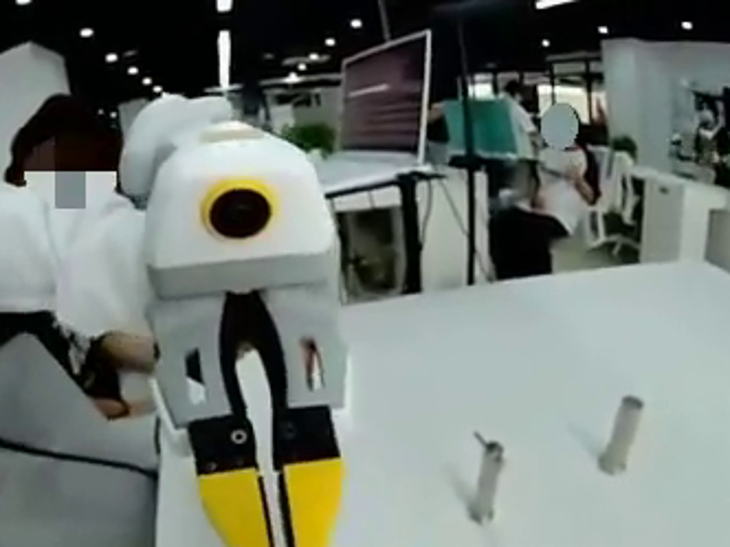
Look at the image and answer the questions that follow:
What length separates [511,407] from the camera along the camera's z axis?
1.386 ft

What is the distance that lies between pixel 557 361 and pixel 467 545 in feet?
0.963

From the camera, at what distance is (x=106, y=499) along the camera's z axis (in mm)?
276

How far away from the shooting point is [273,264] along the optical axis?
186 mm

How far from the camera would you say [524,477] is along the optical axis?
331 mm

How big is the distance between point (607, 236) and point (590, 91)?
113.95 inches

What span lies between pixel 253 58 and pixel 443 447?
18.864 ft

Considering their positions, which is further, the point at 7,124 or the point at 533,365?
the point at 7,124

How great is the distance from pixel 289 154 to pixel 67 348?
31.50 inches

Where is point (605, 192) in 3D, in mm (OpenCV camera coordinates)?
(1863, -713, 3236)

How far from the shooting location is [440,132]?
242.1 centimetres

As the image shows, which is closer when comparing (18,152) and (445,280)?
(18,152)

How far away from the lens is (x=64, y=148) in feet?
2.197

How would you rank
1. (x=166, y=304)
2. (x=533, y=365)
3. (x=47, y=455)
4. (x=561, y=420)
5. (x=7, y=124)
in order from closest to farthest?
(x=166, y=304) < (x=47, y=455) < (x=561, y=420) < (x=533, y=365) < (x=7, y=124)

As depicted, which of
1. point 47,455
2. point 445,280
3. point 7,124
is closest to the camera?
point 47,455

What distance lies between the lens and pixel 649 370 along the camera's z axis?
480mm

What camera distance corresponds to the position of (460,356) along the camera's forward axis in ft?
1.716

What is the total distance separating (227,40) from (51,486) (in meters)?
5.818

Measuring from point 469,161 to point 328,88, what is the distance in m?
3.990

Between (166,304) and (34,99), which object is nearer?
(166,304)

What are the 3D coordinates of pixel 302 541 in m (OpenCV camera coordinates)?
(-0.017, 0.084, 0.129)

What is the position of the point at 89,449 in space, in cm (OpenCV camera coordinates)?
(-21.0, 12.9, 29.2)

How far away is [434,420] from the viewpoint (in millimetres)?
408
